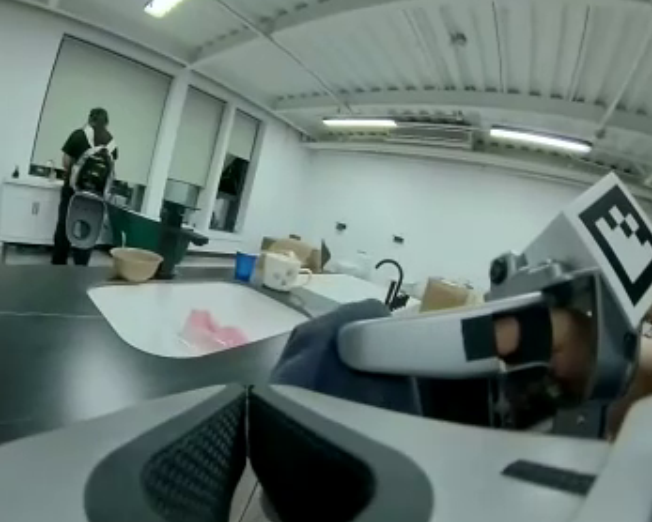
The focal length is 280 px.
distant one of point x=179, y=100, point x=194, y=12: Point x=179, y=100
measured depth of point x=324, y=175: 5.83 m
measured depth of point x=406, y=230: 5.15 m
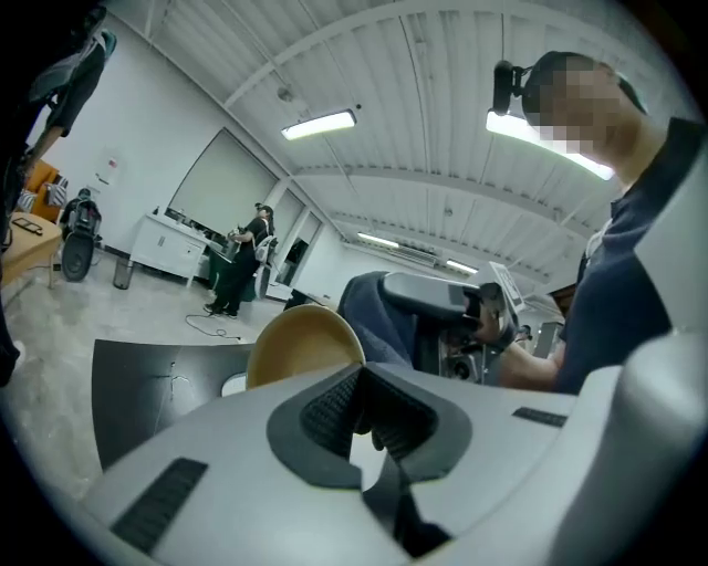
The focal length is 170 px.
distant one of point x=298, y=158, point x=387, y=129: Point x=298, y=158
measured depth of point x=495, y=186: 1.60 m
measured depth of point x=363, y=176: 2.47 m
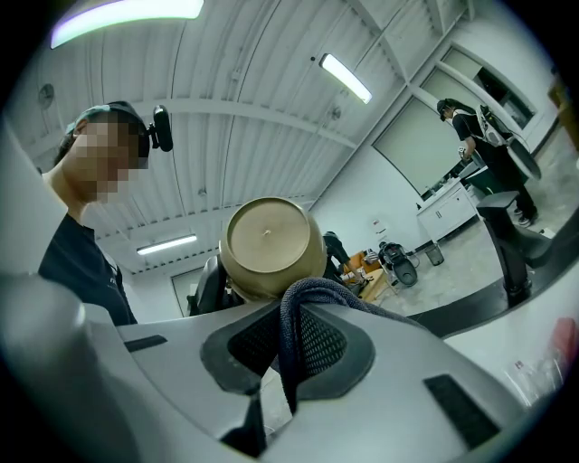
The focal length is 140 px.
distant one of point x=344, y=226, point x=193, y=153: Point x=344, y=226
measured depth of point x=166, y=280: 2.99 m
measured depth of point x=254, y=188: 2.73 m
